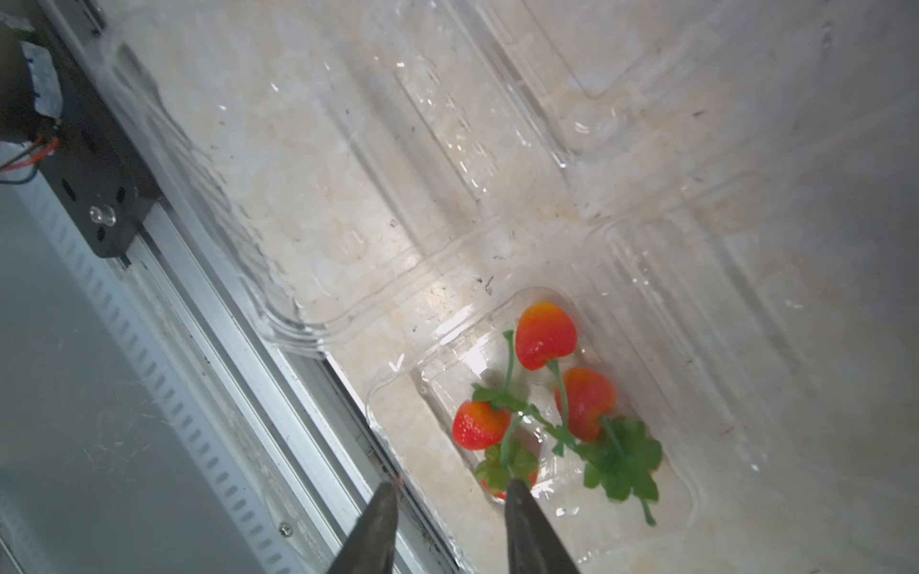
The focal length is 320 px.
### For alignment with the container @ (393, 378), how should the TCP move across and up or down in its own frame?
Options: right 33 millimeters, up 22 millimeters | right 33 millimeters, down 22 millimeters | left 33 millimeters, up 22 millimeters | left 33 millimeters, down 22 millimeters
left 33 millimeters, down 22 millimeters

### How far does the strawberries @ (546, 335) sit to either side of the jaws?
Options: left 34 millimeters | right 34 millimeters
right 34 millimeters

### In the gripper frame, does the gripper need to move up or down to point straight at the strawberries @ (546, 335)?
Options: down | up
up

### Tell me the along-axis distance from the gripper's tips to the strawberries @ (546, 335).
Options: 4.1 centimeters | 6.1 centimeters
4.1 centimeters

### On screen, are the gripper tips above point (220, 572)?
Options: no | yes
yes

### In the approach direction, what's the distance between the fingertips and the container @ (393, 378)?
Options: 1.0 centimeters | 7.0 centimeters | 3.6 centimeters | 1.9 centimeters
7.0 centimeters

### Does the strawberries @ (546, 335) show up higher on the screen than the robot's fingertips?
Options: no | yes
yes

